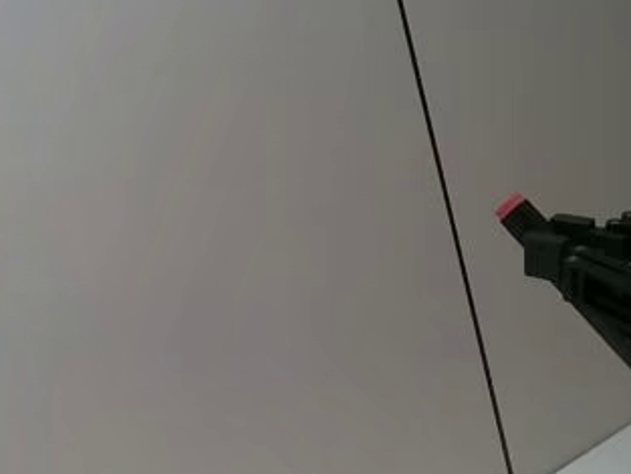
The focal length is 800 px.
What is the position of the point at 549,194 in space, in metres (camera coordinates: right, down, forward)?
(0.174, -0.031, 0.608)

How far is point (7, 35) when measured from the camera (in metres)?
0.412

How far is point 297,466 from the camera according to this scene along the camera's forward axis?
1.686 feet

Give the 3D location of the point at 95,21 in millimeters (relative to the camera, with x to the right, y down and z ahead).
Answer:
(-120, -117, 436)

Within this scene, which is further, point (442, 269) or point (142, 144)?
point (442, 269)

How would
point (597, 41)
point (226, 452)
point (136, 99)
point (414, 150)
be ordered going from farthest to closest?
1. point (597, 41)
2. point (414, 150)
3. point (226, 452)
4. point (136, 99)

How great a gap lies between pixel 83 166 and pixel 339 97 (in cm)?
17.0

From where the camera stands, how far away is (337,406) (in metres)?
0.527

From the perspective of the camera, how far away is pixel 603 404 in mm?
656

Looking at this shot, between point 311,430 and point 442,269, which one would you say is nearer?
point 311,430

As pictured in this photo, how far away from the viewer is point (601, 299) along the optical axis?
0.312 m

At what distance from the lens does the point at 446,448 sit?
577 millimetres

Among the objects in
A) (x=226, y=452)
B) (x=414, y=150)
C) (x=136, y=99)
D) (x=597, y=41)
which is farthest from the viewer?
(x=597, y=41)

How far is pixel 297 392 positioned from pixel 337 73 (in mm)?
205

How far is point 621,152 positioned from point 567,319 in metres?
0.138

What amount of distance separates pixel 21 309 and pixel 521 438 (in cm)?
39.0

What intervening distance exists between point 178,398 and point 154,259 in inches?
3.37

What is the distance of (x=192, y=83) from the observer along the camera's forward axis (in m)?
0.465

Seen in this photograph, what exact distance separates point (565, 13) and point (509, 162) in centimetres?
11.7

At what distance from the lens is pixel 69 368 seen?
1.430ft

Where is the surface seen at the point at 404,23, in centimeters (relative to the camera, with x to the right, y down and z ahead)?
(5.7, -13.9, 53.9)

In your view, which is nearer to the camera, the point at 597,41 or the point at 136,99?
the point at 136,99

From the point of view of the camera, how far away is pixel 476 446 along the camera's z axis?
1.942ft
